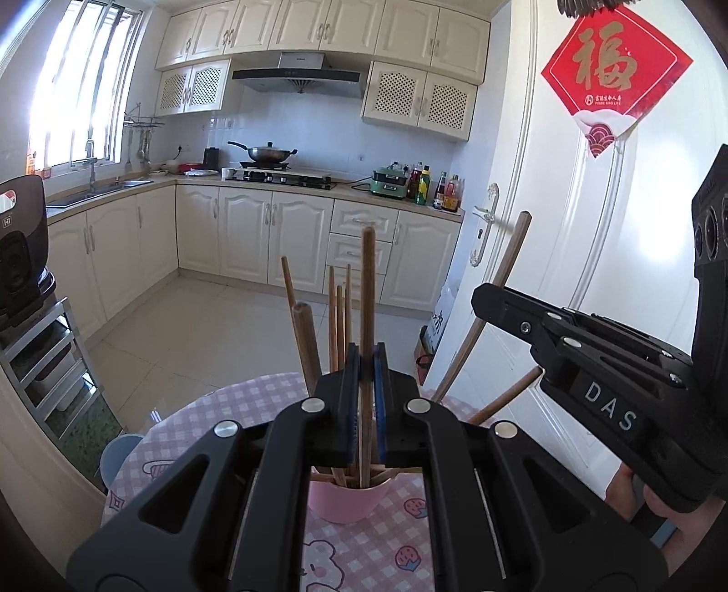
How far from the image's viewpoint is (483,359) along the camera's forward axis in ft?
2.280

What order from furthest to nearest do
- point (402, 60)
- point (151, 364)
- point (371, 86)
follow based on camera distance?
point (371, 86) > point (402, 60) > point (151, 364)

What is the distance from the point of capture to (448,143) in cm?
196.6

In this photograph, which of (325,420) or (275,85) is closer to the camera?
(325,420)

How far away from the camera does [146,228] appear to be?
140.3 cm

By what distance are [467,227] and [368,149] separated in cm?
101.6

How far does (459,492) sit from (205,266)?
88.19 inches

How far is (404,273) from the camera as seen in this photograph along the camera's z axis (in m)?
1.869

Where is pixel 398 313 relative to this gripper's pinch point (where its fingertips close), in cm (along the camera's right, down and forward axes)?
(22.8, 19.8, 185.7)

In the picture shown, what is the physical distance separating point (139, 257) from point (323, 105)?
5.729ft

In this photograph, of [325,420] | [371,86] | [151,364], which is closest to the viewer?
[325,420]

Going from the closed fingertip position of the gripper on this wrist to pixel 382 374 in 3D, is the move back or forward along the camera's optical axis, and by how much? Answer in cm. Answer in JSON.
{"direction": "back", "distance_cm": 3.1}

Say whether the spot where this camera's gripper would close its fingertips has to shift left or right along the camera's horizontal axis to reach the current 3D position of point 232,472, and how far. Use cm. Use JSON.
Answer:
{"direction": "left", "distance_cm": 3.4}

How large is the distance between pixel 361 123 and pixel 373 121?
176mm

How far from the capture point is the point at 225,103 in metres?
1.663

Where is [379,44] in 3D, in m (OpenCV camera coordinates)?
(0.089, -1.563, 1.371)

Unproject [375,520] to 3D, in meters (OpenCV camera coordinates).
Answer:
(0.010, 0.251, 0.215)

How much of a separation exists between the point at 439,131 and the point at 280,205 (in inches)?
46.83

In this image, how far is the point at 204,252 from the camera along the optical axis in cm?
185.0

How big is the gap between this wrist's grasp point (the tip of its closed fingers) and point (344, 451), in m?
0.065

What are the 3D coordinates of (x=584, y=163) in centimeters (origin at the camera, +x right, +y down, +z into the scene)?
(42.1, -22.7, 38.5)

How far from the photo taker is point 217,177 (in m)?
1.763

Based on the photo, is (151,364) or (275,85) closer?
(151,364)

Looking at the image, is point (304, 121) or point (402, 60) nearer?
point (402, 60)

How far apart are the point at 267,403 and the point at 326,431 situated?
1.035ft

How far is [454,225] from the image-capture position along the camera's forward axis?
1721 millimetres

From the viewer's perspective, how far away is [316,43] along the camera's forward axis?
1368 millimetres
